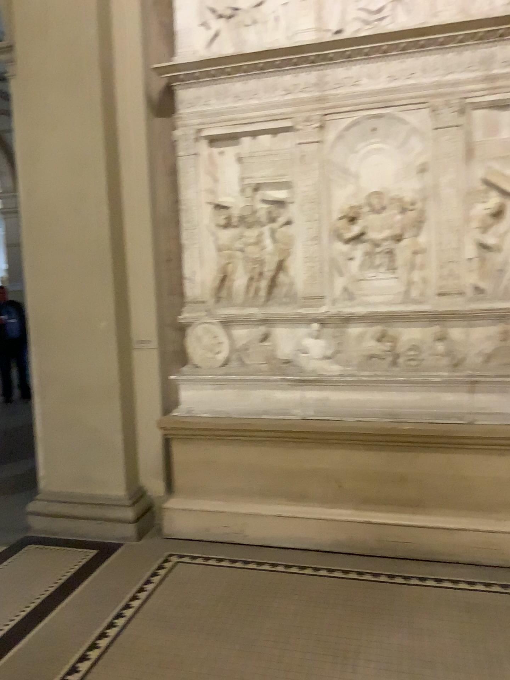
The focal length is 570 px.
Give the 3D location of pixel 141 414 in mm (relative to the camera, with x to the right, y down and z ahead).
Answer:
(-759, 503, 3729)

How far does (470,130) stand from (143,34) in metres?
2.12

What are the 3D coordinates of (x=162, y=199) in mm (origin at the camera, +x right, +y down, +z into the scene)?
(-619, -914, 3729)

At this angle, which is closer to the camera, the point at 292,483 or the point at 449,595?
the point at 449,595

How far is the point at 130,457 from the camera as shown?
3668 millimetres

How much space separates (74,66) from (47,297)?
1428 mm

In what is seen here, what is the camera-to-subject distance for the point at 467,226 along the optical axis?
314 centimetres

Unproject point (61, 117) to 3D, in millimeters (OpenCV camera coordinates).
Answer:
(-1203, -1364, 3494)

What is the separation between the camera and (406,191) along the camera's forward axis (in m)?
3.23

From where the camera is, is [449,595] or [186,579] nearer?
[449,595]

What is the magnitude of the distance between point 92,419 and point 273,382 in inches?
47.7

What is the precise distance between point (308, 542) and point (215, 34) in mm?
3080

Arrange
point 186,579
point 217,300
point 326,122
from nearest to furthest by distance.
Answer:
1. point 186,579
2. point 326,122
3. point 217,300

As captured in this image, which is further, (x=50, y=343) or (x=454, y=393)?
(x=50, y=343)

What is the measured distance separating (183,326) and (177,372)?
0.29 m

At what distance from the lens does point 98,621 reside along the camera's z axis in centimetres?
268

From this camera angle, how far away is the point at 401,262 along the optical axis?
3.26 m

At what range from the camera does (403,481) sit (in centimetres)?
323

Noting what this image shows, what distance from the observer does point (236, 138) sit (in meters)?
3.44

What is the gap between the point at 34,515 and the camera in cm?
373

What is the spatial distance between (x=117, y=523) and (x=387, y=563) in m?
1.68

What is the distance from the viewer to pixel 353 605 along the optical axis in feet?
8.99

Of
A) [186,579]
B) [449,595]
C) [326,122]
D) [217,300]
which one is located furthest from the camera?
[217,300]
